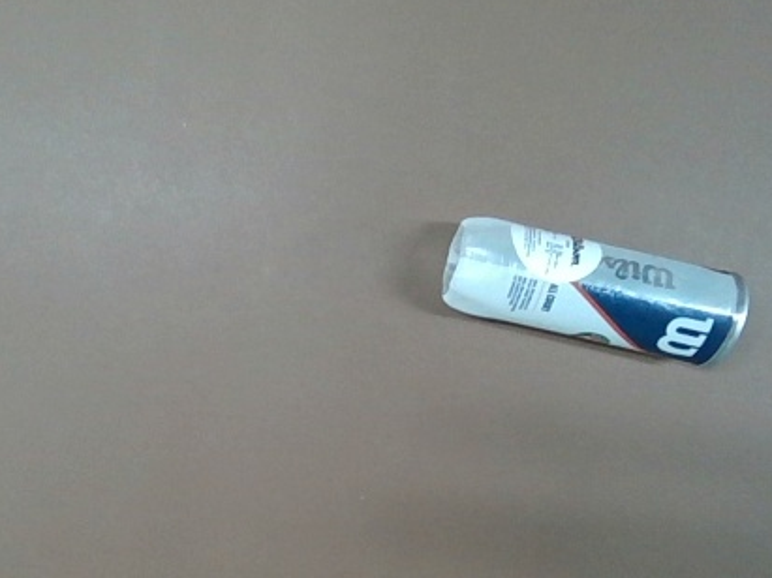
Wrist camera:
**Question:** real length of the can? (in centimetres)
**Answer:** 22.0 cm.

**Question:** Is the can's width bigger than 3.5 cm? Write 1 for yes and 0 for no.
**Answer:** 1

